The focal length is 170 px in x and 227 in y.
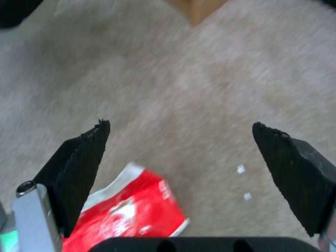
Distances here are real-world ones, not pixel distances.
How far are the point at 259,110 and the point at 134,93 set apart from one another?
247 millimetres

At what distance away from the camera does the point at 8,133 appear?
0.31 meters

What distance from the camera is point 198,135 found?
0.31m

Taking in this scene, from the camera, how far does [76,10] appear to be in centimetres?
46.6

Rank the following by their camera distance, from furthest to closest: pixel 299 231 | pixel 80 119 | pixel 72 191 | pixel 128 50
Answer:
pixel 128 50
pixel 80 119
pixel 299 231
pixel 72 191

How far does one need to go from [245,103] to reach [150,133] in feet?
0.63

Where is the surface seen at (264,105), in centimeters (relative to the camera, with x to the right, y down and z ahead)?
(18.9, -3.1, 33.3)

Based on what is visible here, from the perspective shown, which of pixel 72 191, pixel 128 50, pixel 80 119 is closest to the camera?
pixel 72 191

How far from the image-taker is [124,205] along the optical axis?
223 millimetres

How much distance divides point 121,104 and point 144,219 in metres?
0.18

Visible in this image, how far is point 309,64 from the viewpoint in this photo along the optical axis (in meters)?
0.38

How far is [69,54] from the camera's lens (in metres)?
0.39

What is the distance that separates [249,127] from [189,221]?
17.1 centimetres

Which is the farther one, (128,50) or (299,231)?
(128,50)

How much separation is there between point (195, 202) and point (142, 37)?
1.042 feet

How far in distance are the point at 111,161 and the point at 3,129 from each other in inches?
8.46

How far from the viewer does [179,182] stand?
271 mm

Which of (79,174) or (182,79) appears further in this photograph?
(182,79)

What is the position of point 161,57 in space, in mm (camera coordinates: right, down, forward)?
(-15, -118, 390)

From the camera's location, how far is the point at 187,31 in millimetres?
428

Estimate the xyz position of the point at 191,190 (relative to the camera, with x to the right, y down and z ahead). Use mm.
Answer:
(37, 75, 266)

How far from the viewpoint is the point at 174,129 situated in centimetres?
31.1
